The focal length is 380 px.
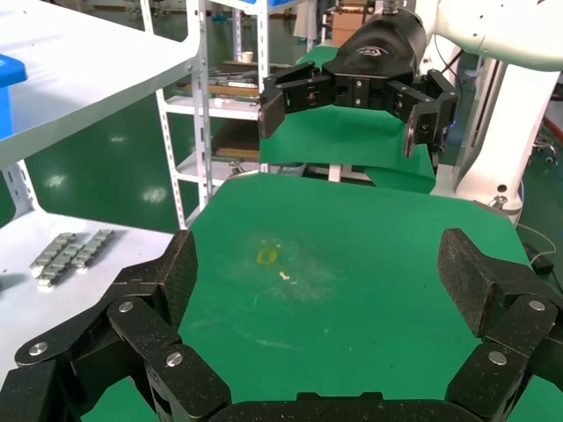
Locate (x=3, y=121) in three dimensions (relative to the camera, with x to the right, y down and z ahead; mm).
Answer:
(-229, -74, 319)

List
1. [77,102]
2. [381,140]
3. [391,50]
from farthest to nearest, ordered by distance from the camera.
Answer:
[381,140] > [77,102] > [391,50]

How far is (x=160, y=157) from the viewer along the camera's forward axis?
2.614 m

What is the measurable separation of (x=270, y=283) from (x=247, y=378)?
160 millimetres

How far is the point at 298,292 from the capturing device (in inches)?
21.91

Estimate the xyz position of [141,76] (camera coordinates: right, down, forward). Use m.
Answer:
(-0.180, -0.173, 0.497)

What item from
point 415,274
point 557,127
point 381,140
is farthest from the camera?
point 557,127

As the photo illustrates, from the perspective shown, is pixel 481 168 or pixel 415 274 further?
pixel 481 168

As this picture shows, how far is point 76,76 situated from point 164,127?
3.897 feet

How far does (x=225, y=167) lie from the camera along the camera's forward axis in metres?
1.801

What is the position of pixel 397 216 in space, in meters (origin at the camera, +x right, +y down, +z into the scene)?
(0.226, 0.011, 0.741)

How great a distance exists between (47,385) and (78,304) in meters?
0.665

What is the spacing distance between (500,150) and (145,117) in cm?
272.4

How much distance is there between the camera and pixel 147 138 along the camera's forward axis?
287.4 centimetres

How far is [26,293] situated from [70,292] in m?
0.075

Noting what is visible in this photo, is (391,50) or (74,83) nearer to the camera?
(391,50)

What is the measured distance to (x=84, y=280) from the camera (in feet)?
2.329

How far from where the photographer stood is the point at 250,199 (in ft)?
2.530

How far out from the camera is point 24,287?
692mm

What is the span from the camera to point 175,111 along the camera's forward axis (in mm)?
1554

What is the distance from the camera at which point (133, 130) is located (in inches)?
117.91

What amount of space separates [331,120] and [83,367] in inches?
52.48

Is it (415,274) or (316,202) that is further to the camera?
(316,202)
